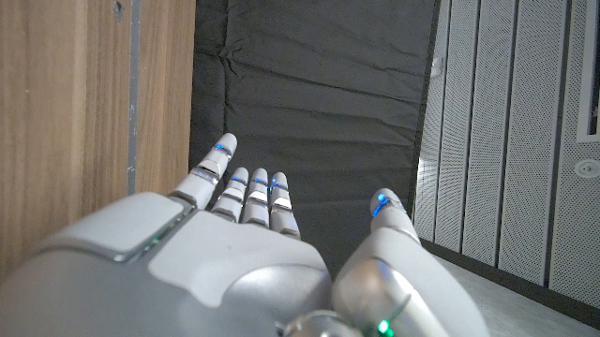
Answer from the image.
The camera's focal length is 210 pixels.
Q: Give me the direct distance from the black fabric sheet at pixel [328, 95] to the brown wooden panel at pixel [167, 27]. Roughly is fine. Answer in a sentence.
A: That's roughly 50 cm.
